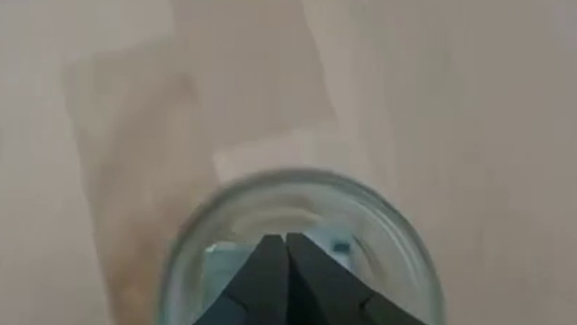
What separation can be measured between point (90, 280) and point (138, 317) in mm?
22

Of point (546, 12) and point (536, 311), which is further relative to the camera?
point (546, 12)

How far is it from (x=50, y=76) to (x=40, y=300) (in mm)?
83

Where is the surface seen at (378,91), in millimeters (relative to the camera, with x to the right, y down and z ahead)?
(32, -26, 177)

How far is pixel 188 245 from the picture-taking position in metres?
0.119

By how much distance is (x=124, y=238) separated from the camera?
0.517 feet

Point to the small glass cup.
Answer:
(395,267)

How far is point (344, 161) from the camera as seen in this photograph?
0.170 meters

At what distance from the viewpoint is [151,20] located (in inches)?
6.91

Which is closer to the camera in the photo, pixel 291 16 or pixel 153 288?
pixel 153 288

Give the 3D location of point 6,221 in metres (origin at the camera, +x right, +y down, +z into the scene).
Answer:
(-0.102, 0.021, 0.155)

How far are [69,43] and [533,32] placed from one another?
17.6cm

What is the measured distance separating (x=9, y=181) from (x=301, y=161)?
0.108 m

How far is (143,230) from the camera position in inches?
6.25

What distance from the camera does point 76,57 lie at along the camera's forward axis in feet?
0.558

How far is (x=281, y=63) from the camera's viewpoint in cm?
17.6

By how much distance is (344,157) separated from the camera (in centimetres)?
17.1
